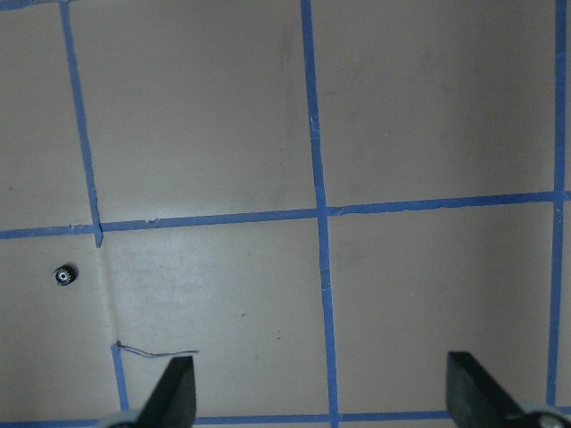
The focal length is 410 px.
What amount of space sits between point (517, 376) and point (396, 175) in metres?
0.261

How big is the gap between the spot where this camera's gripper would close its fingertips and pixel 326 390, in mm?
341

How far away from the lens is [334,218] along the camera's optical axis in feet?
1.423

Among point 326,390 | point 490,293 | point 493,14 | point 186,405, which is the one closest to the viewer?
point 186,405

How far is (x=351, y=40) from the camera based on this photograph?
0.402 meters

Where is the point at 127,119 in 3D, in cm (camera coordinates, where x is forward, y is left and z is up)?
(43.0, 17.1, 9.6)

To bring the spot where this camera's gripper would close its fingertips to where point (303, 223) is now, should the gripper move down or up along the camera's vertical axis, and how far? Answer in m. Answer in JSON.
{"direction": "up", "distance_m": 0.047}

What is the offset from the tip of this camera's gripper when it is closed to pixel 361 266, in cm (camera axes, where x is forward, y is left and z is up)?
(28.1, -6.5, 0.1)

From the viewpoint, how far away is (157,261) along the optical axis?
0.455 meters

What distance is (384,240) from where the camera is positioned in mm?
434

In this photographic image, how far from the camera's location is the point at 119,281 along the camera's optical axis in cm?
46.1

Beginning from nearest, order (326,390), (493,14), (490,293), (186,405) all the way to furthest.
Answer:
(186,405), (493,14), (490,293), (326,390)

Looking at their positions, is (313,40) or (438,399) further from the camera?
(438,399)

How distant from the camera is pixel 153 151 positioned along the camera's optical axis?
43.4cm

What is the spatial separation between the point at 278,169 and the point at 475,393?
1.079ft

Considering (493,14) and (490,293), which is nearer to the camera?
(493,14)

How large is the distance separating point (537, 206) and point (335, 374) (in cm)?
27.9

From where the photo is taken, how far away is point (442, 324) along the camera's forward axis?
1.462ft

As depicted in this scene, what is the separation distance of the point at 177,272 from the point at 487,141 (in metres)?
0.353

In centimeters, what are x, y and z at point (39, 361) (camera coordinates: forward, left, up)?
(48.5, 29.7, -17.8)

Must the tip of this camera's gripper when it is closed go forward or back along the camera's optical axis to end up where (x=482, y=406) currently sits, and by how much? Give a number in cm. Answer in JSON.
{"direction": "back", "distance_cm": 4.1}

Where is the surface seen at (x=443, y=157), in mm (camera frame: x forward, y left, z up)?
(416, -154, 54)

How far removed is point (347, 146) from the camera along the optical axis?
0.420 meters

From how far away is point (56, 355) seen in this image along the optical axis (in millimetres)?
482

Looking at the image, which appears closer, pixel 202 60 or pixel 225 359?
pixel 202 60

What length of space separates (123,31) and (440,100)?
32.4cm

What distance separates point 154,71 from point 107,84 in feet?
0.171
